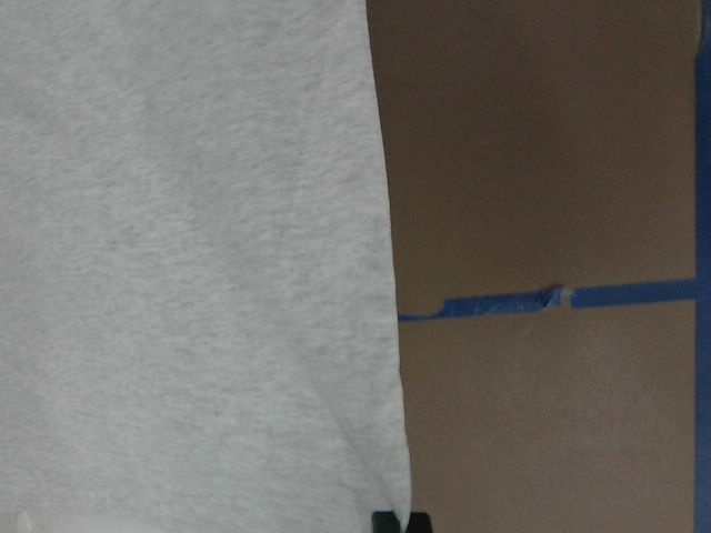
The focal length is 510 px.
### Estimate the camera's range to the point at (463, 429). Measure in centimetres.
around 27.0 centimetres

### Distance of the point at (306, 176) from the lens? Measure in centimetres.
around 23.3 centimetres

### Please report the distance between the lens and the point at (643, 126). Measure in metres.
around 0.224 metres

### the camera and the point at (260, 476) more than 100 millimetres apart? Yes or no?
yes

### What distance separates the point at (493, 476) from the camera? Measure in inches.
around 10.7 inches

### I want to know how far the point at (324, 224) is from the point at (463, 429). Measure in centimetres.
around 13.2 centimetres

